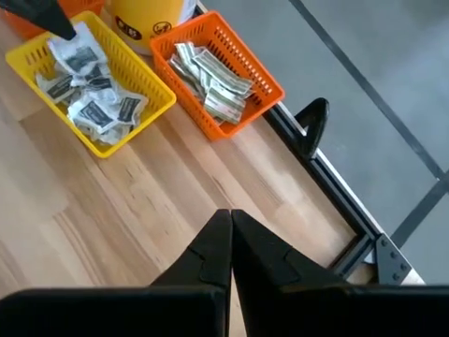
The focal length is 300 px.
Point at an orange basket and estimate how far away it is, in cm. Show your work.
Location: (206, 31)
Edge pixels: (179, 100), (245, 46)
Span in the image = sqrt((245 - 179)^2 + (100 - 46)^2) = 85 px
Real span: about 11.6 cm
Depth = focal length * real span / span in the image = 300 * 11.6 / 85 = 40.9 cm
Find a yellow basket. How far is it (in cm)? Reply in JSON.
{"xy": [29, 59], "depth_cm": 33.3}
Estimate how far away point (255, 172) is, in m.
0.41
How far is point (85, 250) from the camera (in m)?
0.33
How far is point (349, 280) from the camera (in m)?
0.39
